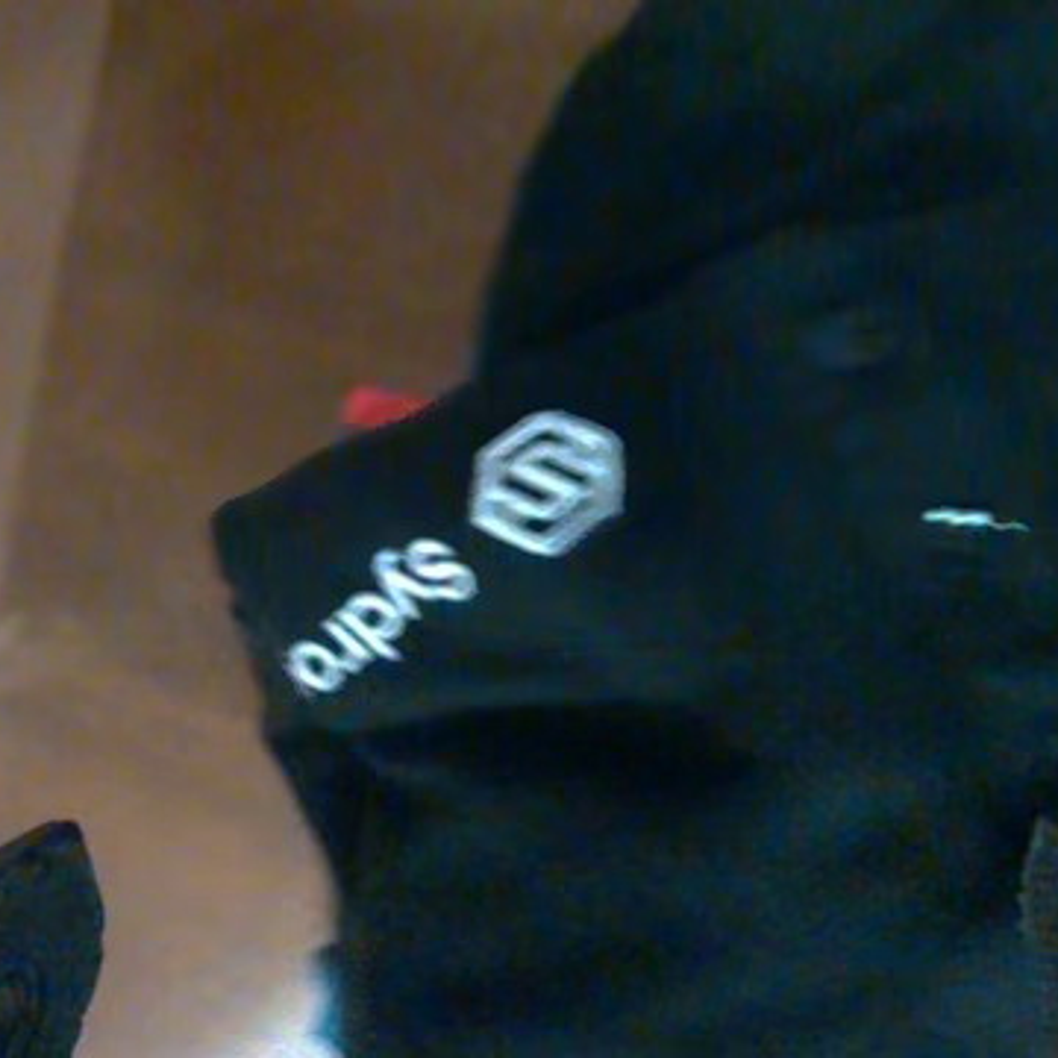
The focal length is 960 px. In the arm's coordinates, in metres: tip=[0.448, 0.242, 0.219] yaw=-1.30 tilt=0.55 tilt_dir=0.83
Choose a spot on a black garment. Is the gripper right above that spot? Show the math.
Black garment: pixel (1006, 283)
Where the gripper would land: (778, 635)
Error right in the image ≈ 0.059 m
Error up in the image ≈ 0.092 m
Image right, in the arm's axes = (cos(yaw), sin(yaw)) = (cos(-1.30), sin(-1.30)) = (0.267, -0.964)
Image up, in the arm's axes = (-sin(yaw), cos(yaw)) = (0.964, 0.267)
Move = error right * image right + error up * image up = 0.059 * (0.267, -0.964) + 0.092 * (0.964, 0.267) = (0.104, -0.032) m
New position = tip + move = (0.448, 0.242) + (0.104, -0.032) = (0.552, 0.210) m
Distance to move = sqrt(0.104^2 + (-0.032)^2) = 0.109 m
Lined up (within 0.02 m)? 0.109 >= 0.02, so no
